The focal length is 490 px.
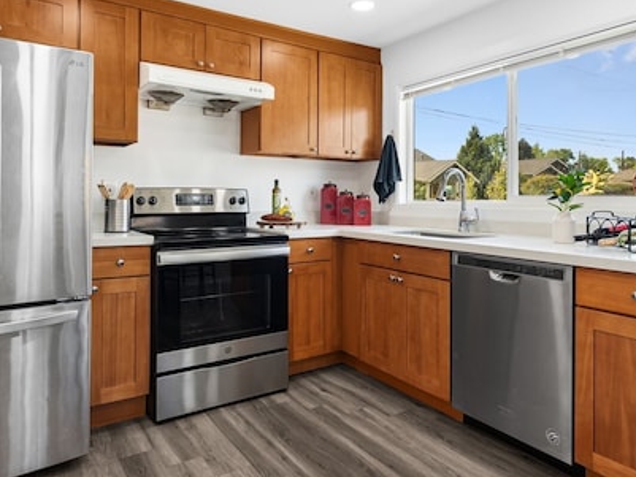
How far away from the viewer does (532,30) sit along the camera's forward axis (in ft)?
8.95

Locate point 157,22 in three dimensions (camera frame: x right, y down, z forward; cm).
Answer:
(-96, -130, 290)

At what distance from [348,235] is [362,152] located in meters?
0.91

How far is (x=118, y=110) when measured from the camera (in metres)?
2.80

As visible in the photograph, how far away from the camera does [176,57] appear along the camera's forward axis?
9.75 feet

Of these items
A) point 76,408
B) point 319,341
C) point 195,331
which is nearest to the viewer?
point 76,408

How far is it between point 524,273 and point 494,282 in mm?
170

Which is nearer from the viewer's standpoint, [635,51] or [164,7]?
[635,51]

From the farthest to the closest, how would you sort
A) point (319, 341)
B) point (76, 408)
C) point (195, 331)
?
point (319, 341) → point (195, 331) → point (76, 408)

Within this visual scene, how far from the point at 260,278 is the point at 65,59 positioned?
151 cm

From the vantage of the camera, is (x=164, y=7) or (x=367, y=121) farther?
(x=367, y=121)

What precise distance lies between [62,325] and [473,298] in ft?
6.07

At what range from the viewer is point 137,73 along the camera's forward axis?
2.85 metres

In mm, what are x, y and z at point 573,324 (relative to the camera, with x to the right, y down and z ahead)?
(1023, 339, 1974)

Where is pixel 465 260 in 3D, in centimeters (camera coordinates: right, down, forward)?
(73, 11, 243)

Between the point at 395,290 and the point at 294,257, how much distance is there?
2.22 ft

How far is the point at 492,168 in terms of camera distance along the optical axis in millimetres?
3172

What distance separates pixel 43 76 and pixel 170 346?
4.70 ft

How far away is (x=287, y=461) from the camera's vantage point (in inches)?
88.8

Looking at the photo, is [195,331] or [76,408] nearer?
[76,408]

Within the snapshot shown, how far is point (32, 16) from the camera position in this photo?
253 centimetres

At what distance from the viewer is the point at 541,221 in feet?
9.17

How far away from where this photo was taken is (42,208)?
206cm
